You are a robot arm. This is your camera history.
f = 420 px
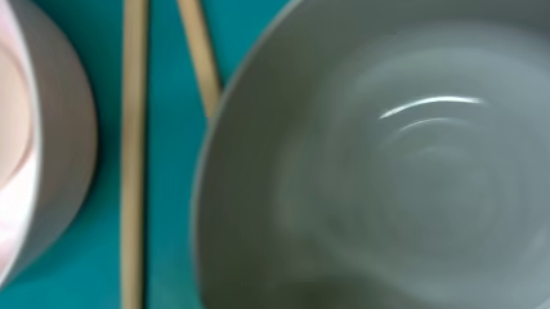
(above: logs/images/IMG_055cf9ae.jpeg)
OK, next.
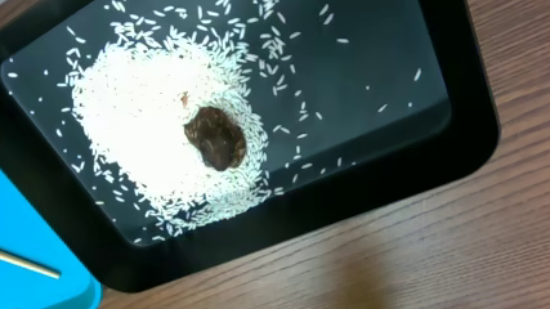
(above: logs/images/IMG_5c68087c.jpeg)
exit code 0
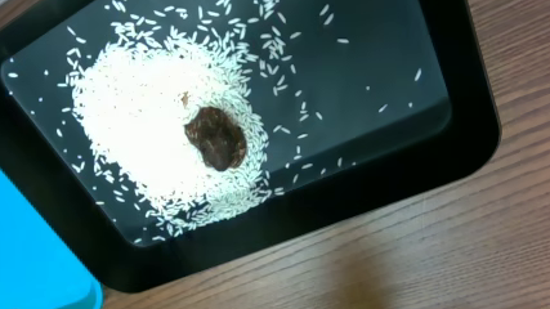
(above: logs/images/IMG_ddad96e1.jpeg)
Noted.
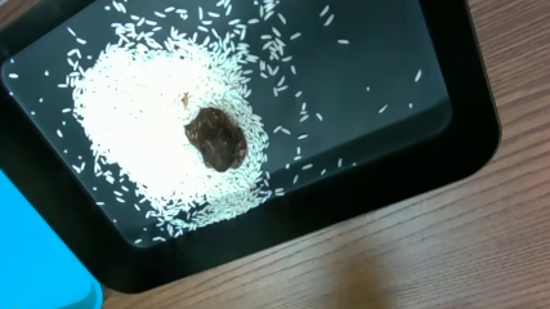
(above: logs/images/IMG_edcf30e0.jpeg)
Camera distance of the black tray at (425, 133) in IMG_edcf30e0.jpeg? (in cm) From the lens, the black tray at (425, 133) in IMG_edcf30e0.jpeg is about 27.2 cm away.
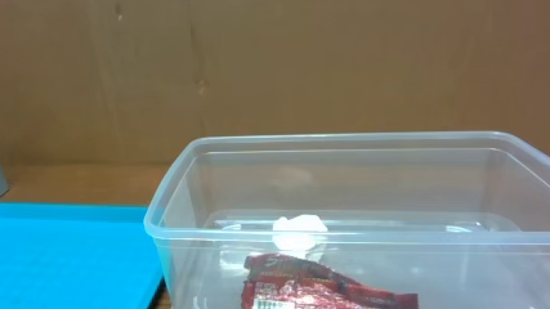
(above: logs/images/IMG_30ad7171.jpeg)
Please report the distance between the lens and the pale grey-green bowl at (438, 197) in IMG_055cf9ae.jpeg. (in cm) The camera is separated from the pale grey-green bowl at (438, 197) in IMG_055cf9ae.jpeg by 12.4 cm.
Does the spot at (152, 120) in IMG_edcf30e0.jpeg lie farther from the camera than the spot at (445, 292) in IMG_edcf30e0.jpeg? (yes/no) no
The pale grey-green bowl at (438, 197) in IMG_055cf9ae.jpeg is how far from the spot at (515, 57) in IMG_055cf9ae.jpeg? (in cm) The straight-line distance between the spot at (515, 57) in IMG_055cf9ae.jpeg and the pale grey-green bowl at (438, 197) in IMG_055cf9ae.jpeg is 4.1 cm.
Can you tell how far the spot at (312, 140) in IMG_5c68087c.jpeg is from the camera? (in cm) From where the picture was taken, the spot at (312, 140) in IMG_5c68087c.jpeg is about 27.4 cm away.
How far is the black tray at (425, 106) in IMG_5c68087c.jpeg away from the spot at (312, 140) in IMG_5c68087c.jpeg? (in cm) The segment joining the black tray at (425, 106) in IMG_5c68087c.jpeg and the spot at (312, 140) in IMG_5c68087c.jpeg has a length of 7.0 cm.
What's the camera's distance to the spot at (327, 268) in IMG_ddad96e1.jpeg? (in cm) Relative to the camera, the spot at (327, 268) in IMG_ddad96e1.jpeg sits at a depth of 32.4 cm.
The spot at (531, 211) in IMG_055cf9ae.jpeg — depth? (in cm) Measured from the camera, the spot at (531, 211) in IMG_055cf9ae.jpeg is 12.3 cm away.
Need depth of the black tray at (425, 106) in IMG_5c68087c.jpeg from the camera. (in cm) Relative to the camera, the black tray at (425, 106) in IMG_5c68087c.jpeg sits at a depth of 26.4 cm.
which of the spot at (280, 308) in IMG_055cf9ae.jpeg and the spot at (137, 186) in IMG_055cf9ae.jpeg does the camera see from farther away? In terms of distance to the camera, between the spot at (280, 308) in IMG_055cf9ae.jpeg and the spot at (137, 186) in IMG_055cf9ae.jpeg the larger belongs to the spot at (137, 186) in IMG_055cf9ae.jpeg.
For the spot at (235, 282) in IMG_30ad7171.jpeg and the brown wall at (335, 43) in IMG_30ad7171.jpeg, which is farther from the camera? Of the spot at (235, 282) in IMG_30ad7171.jpeg and the brown wall at (335, 43) in IMG_30ad7171.jpeg, the one with the larger depth is the brown wall at (335, 43) in IMG_30ad7171.jpeg.
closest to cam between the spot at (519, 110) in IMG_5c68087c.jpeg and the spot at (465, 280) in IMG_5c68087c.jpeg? Measured from the camera, the closer of the spot at (519, 110) in IMG_5c68087c.jpeg and the spot at (465, 280) in IMG_5c68087c.jpeg is the spot at (519, 110) in IMG_5c68087c.jpeg.
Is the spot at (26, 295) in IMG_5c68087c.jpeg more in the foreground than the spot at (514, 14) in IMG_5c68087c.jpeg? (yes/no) no
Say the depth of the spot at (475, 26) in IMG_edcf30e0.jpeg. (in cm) The spot at (475, 26) in IMG_edcf30e0.jpeg sits 24.4 cm from the camera.
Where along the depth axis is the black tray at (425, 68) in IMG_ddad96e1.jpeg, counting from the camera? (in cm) The camera is separated from the black tray at (425, 68) in IMG_ddad96e1.jpeg by 25.4 cm.
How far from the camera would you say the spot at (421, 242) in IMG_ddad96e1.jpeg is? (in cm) The depth at the spot at (421, 242) in IMG_ddad96e1.jpeg is 31.1 cm.
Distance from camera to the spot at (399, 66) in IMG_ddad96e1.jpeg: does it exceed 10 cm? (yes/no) yes
